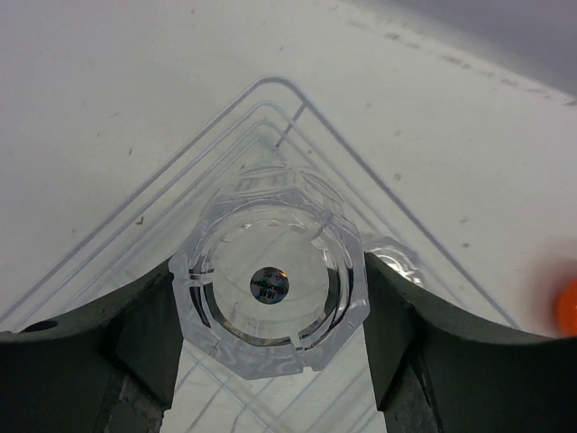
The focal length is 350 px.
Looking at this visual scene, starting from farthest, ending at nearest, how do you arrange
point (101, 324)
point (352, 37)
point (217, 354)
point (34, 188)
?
point (352, 37)
point (34, 188)
point (217, 354)
point (101, 324)

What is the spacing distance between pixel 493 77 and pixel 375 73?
14.0 cm

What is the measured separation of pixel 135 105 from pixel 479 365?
35.7 centimetres

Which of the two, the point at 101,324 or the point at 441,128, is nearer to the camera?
the point at 101,324

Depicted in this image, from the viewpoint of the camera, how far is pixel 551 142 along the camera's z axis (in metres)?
0.40

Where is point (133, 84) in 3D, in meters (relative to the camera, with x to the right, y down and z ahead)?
(-0.153, -0.129, 0.333)

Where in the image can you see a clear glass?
(271, 289)

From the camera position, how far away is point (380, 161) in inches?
14.50

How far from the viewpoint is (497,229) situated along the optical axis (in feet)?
1.27

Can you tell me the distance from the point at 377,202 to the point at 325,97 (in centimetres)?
12.0

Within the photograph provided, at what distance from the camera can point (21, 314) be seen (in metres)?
0.32

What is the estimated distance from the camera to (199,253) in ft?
0.46

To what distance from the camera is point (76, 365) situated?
67 millimetres

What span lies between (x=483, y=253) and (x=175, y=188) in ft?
1.09

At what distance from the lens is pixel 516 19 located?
35.5 centimetres

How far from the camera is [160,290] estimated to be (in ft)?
0.36

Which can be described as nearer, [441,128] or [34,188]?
[34,188]

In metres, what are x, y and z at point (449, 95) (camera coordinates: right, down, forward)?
(0.170, -0.136, 0.382)
